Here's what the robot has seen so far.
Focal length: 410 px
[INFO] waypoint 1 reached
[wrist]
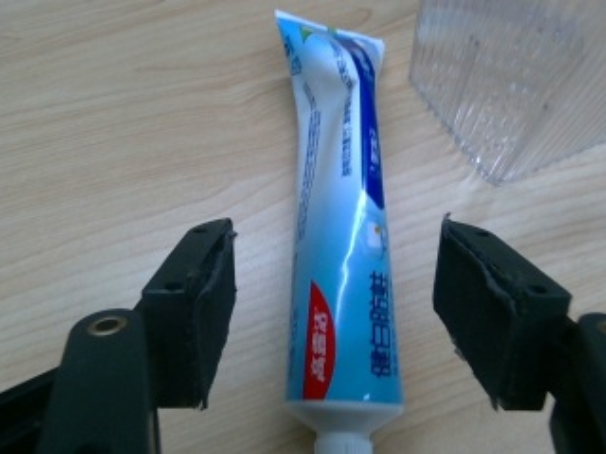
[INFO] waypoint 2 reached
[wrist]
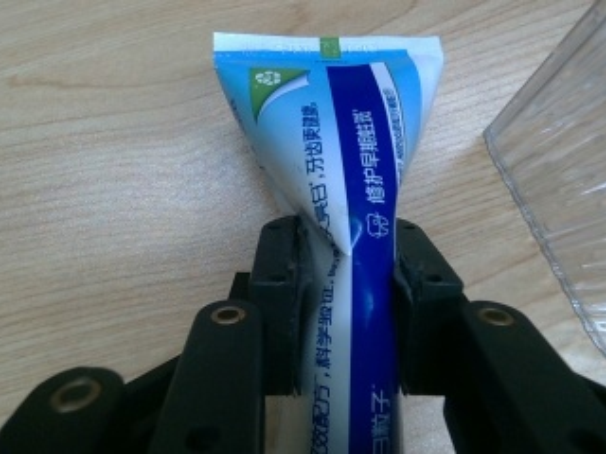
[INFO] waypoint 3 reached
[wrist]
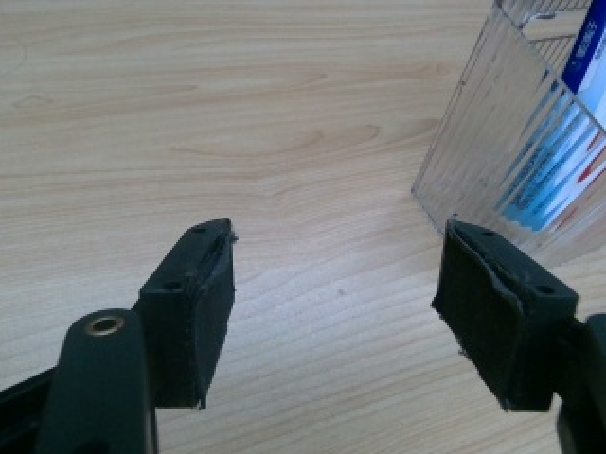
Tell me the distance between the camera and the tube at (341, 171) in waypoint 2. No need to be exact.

3 inches or so.

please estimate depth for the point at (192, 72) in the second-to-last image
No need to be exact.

I'd estimate 5 inches.

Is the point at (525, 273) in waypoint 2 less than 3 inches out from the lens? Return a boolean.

false

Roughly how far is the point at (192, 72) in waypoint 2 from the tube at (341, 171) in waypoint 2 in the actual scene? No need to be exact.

That's roughly 3 inches.

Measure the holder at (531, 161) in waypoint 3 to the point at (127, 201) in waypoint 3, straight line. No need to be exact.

That's roughly 8 inches.

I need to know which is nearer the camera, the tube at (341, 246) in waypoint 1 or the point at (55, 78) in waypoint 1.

I'd say the tube at (341, 246) in waypoint 1.

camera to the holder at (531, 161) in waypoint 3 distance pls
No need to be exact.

Approximately 7 inches.

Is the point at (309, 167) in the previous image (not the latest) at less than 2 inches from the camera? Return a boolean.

false

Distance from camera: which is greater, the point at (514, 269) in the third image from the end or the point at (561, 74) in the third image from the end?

Looks like the point at (561, 74) in the third image from the end.

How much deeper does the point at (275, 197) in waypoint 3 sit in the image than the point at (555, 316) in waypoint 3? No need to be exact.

7 inches, approximately.

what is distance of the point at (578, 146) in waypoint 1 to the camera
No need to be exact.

Close to 7 inches.

